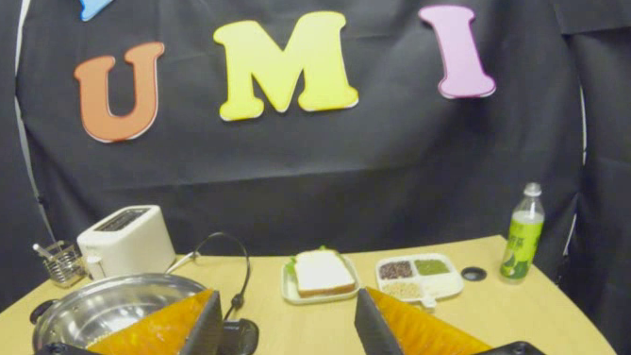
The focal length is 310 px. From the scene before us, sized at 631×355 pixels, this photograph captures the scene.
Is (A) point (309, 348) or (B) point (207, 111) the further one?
(B) point (207, 111)

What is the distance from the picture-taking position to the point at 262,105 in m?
0.786

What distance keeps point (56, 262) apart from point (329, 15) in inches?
39.51

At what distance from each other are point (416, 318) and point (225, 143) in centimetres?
76.1

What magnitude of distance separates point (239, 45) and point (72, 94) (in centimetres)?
54.2

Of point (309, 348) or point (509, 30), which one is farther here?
point (509, 30)

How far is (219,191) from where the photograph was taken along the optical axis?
807 millimetres

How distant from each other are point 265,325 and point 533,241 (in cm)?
50.3

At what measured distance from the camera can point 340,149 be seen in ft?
2.621

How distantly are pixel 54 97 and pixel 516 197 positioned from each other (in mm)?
1465

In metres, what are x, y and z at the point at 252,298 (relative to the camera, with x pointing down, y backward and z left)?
(0.267, -0.536, 0.118)

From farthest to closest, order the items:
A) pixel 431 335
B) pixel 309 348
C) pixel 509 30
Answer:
pixel 509 30, pixel 309 348, pixel 431 335

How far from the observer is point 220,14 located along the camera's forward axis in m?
0.732

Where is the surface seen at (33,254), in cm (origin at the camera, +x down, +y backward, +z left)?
(29.7, -64.6, 92.7)

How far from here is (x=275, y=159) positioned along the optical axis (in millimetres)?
806

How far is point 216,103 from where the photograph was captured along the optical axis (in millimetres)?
775

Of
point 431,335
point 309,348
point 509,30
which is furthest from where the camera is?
point 509,30

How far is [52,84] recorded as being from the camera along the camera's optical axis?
63.2 centimetres

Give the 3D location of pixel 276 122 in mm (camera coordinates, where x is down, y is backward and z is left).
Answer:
(-167, -792, 101)

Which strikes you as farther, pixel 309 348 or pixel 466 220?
pixel 466 220

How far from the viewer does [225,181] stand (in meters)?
0.802

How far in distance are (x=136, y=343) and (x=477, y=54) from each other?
0.937 meters

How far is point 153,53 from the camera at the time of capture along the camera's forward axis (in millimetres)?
711
